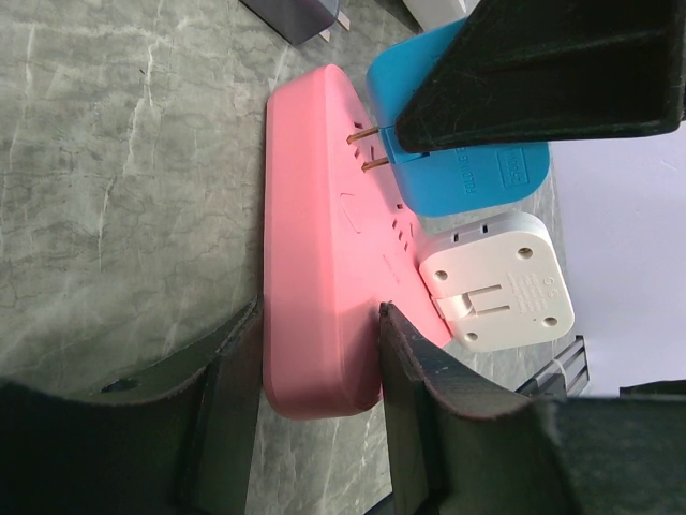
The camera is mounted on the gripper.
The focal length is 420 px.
In the image, is the white adapter at pixel (491, 274) down or up with respect to the blue plug at pixel (442, 182)? down
Keeping the pink power strip at pixel (344, 238) where it is, which way must the white adapter at pixel (491, 274) be moved to reach it, right or left? left
How must the pink power strip at pixel (344, 238) translate in the camera frame (left/right, up/down, forward/back) to arrive where the blue plug at pixel (442, 182) is? Measure in m. right: 0.037 m, up: 0.022 m, forward: 0.015 m
Check this for me: is the white adapter at pixel (491, 274) wider than 0.03 m? (Y/N) Y
